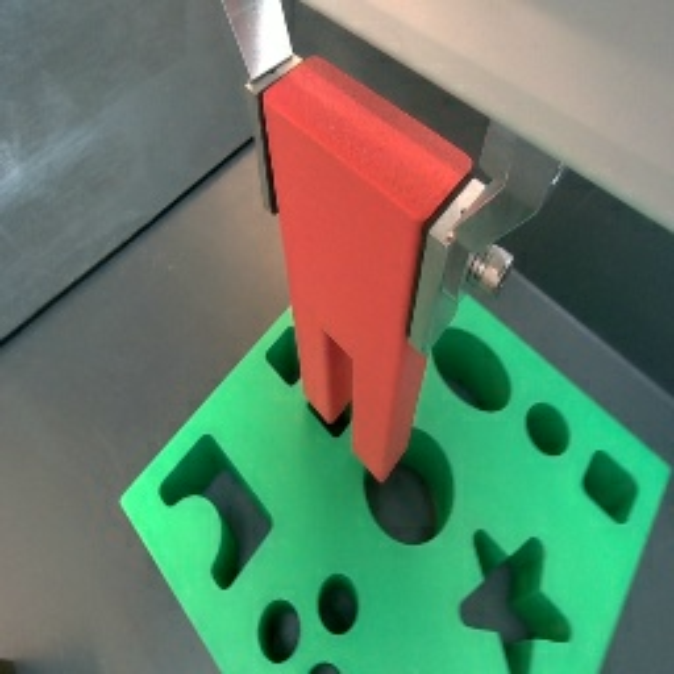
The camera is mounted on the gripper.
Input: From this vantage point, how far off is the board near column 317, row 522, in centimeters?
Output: 23.0 centimeters
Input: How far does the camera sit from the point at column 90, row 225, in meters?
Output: 0.360 meters
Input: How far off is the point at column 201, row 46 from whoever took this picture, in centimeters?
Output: 40.1 centimeters
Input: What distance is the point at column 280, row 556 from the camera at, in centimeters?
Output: 22.2 centimeters
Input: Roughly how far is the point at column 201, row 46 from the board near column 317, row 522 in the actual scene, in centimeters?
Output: 36.0 centimeters
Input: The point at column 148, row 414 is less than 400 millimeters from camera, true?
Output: yes
